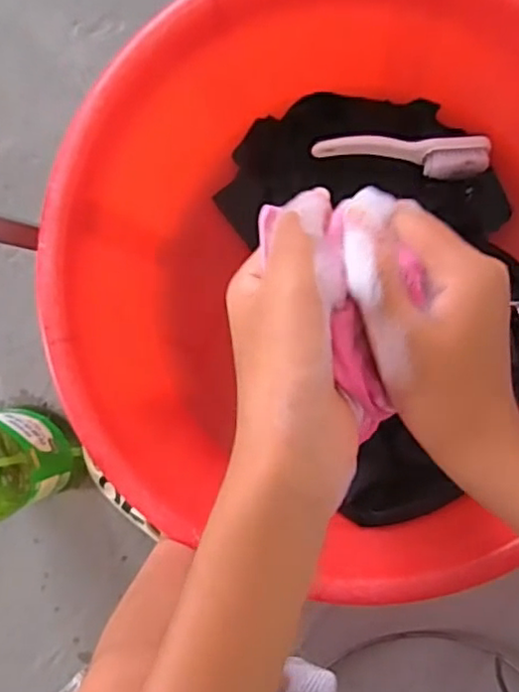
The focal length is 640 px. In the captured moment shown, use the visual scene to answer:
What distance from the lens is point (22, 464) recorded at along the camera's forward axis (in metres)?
0.64

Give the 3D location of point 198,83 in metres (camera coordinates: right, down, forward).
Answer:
(-0.056, -0.249, 0.644)

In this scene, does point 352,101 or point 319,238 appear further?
point 352,101

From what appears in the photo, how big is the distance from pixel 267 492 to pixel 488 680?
0.66 meters

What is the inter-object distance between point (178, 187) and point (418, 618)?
570mm

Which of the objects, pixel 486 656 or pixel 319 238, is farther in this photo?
pixel 486 656

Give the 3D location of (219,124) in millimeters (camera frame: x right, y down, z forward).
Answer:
(-40, -230, 701)

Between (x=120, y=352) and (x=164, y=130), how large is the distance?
8.80 inches

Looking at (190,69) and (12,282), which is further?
(12,282)

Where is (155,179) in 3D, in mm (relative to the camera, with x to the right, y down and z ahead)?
(-104, -165, 670)

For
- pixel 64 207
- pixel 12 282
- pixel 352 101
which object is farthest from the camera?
pixel 12 282

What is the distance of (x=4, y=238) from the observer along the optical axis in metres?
0.60

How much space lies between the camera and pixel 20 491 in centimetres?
63.2

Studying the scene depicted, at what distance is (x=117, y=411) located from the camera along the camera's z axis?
0.62m

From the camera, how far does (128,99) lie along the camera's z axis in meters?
0.61

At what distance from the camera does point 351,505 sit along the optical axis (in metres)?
0.63

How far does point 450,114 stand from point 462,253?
0.54 meters

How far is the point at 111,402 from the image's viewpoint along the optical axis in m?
0.62

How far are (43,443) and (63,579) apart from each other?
215 mm

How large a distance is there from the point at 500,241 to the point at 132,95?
414 mm

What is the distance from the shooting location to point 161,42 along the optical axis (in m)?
0.59

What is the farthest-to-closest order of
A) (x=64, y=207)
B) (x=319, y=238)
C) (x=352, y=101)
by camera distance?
(x=352, y=101)
(x=64, y=207)
(x=319, y=238)

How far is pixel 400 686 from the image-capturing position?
736mm
